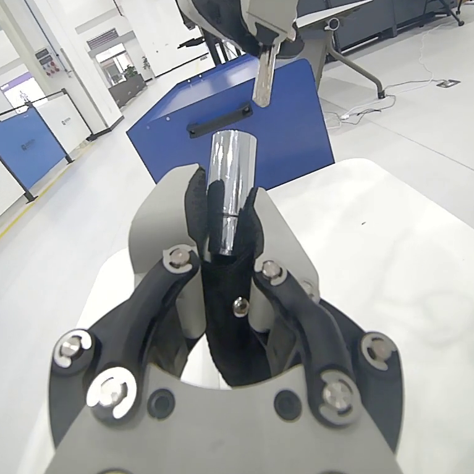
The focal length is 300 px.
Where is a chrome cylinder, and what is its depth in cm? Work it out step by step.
Location: (233, 157)
Edge pixels: (224, 254), (234, 129)
Size in pixels = sqrt((234 - 224)^2 + (254 - 129)^2) = 125 px
Real size: about 5.6 cm
Depth = focal length * real size / size in pixels = 300 * 5.6 / 125 = 13.4 cm
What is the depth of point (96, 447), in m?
0.052
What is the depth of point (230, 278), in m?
0.112
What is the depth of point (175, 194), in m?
0.116
